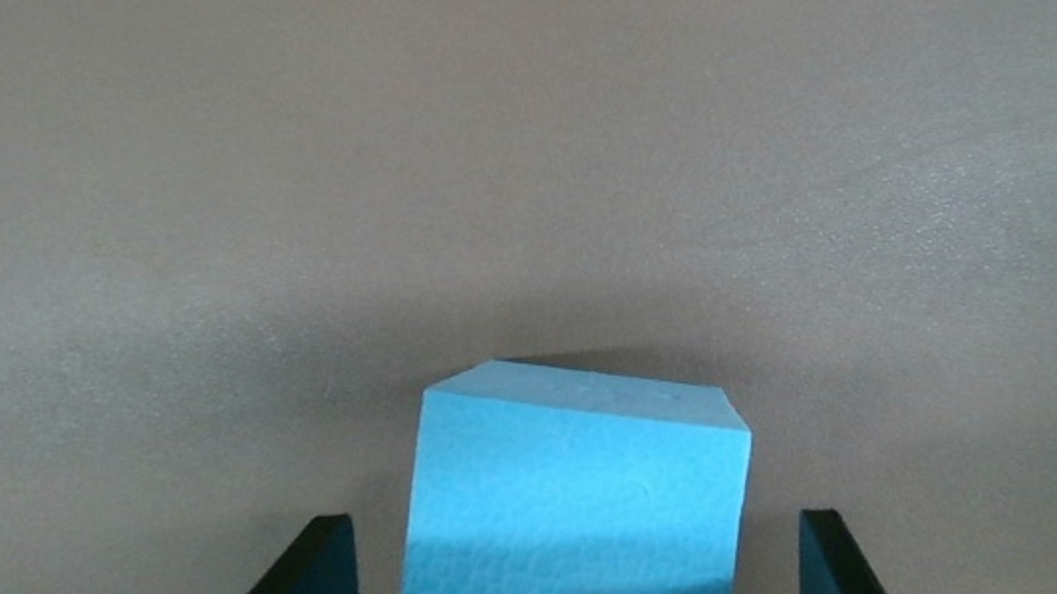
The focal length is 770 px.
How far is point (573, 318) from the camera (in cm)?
19.7
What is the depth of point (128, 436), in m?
0.199
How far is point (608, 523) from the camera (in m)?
0.134
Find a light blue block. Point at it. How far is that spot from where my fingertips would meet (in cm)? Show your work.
Where the fingertips would meet: at (578, 527), depth ~ 16.4 cm
Light blue block: at (577, 497), depth ~ 13.5 cm
Forward = object depth - fingertip depth = 13.5 - 16.4 = -2.9 cm
Right of the fingertips ~ 0.2 cm
Down from the fingertips ~ -1.6 cm
Distance = sqrt(forward**2 + right**2 + down**2) = sqrt((-2.9)**2 + 0.2**2 + (-1.6)**2) = 3.3 cm
